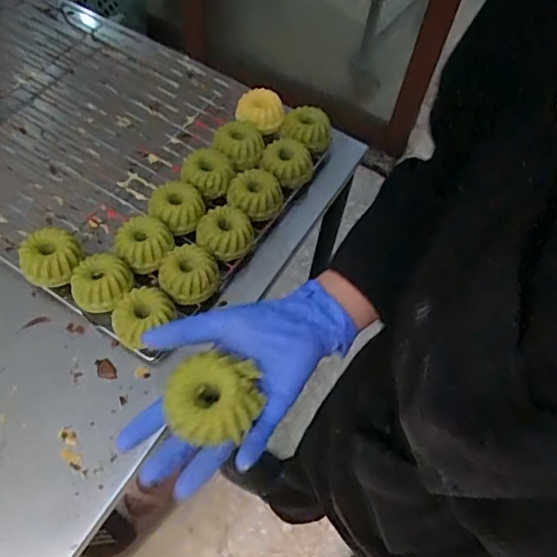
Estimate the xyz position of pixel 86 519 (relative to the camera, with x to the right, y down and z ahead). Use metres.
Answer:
(-0.184, 0.231, 0.530)

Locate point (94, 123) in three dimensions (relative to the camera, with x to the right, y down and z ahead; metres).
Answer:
(-0.251, -0.211, 0.754)

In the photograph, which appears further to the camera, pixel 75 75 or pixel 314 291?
pixel 75 75

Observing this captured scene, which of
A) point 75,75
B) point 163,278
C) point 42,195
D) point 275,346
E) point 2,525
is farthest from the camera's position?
point 75,75

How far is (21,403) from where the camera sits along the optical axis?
1.883 feet

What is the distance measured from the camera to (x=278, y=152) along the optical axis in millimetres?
718

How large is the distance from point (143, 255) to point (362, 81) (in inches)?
60.45

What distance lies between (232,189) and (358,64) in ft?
4.516

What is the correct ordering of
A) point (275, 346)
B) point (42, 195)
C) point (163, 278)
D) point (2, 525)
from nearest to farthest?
point (275, 346) < point (2, 525) < point (163, 278) < point (42, 195)

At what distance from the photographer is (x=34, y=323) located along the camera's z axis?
620 millimetres

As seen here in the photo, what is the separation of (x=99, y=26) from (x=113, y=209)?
353 mm

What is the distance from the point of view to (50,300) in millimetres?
634

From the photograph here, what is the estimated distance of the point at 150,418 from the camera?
39.9 cm

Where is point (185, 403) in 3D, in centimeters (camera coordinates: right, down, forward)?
(-6.3, 8.4, 37.3)

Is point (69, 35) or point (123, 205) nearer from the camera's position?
point (123, 205)

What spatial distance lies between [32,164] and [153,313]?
0.977 feet

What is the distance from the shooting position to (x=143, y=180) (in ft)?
2.360

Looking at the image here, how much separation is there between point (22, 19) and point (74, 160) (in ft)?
0.953

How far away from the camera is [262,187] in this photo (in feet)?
2.228

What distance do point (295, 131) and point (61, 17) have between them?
44.0 centimetres

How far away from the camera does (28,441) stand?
0.558 metres

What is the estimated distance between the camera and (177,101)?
30.85 inches

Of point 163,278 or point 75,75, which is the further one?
point 75,75
